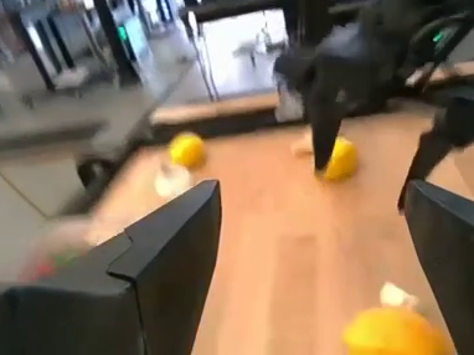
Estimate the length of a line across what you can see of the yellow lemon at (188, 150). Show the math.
Physical span: about 5.9 cm
Opposite edges: (169, 150), (205, 150)
Span in pixels = 205 - 169 = 36 px
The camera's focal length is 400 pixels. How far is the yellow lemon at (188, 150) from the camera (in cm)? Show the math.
Distance from the camera = focal length * physical span / span in pixels = 400 * 5.9 / 36 = 65.6 cm
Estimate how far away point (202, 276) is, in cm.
8.9
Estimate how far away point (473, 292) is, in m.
0.08
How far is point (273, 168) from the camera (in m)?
0.63
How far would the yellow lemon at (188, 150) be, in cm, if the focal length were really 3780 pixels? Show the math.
Distance from the camera = focal length * physical span / span in pixels = 3780 * 5.9 / 36 = 619.5 cm
